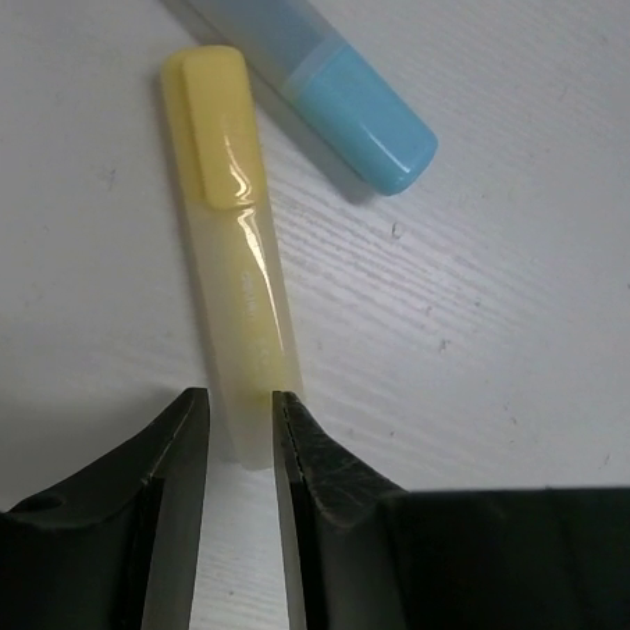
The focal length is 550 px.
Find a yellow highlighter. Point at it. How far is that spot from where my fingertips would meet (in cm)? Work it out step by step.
Where the fingertips would meet: at (238, 401), depth ≈ 14.9 cm
Yellow highlighter: at (207, 96), depth ≈ 14.3 cm
Forward = object depth - fingertip depth = 14.3 - 14.9 = -0.6 cm
Right of the fingertips ≈ -0.8 cm
Down from the fingertips ≈ -8.1 cm
Distance = sqrt(forward^2 + right^2 + down^2) = sqrt((-0.6)^2 + (-0.8)^2 + (-8.1)^2) = 8.2 cm
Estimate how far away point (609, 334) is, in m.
0.196
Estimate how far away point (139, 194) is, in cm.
15.4
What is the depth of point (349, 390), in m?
0.173
